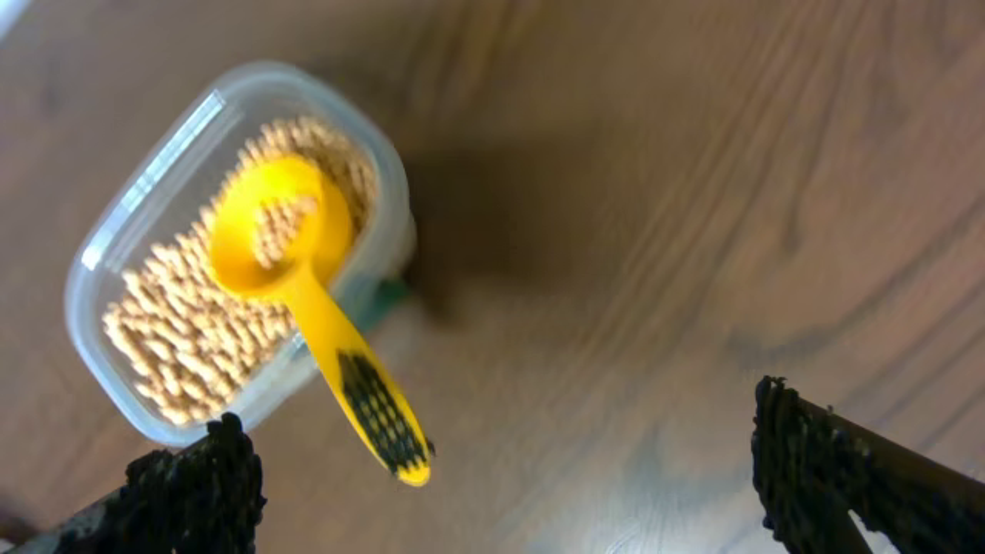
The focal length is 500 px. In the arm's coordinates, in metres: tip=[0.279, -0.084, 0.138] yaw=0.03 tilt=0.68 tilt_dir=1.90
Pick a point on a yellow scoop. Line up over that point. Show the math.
Yellow scoop: pixel (285, 179)
Where the gripper would land: (561, 414)
Gap right in the image ≈ -0.120 m
Gap up in the image ≈ 0.106 m
Image right, in the arm's axes = (cos(yaw), sin(yaw)) = (cos(0.03), sin(0.03)) = (1.000, 0.030)
Image up, in the arm's axes = (-sin(yaw), cos(yaw)) = (-0.030, 1.000)
Move = gap right × image right + gap up × image up = -0.120 × (1.000, 0.030) + 0.106 × (-0.030, 1.000) = (-0.123, 0.102) m
Target = tip + move = (0.279, -0.084) + (-0.123, 0.102) = (0.156, 0.018) m
Length of the move = √((-0.123)² + 0.102²) = 0.160 m
Lined up already (within 0.02 m)? 0.160 ≥ 0.02, so no
